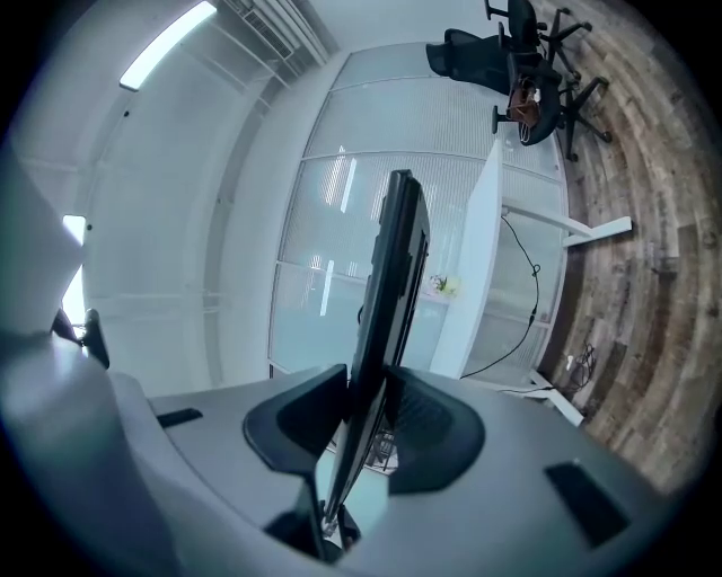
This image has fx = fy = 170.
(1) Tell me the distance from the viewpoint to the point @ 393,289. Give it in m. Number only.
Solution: 0.09
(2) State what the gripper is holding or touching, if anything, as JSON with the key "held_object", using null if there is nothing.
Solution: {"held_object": "thin, dark, flat object"}
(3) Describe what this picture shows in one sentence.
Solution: A sideways fisheye view from a gripper shows a thin dark object between its black fingers, with a white table, office chairs, glass partitions and a wood-look floor beyond.
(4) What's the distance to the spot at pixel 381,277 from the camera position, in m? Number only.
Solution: 0.09
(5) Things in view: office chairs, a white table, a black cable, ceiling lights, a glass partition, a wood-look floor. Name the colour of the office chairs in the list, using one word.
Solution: Black
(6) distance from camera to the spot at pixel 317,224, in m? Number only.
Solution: 1.40
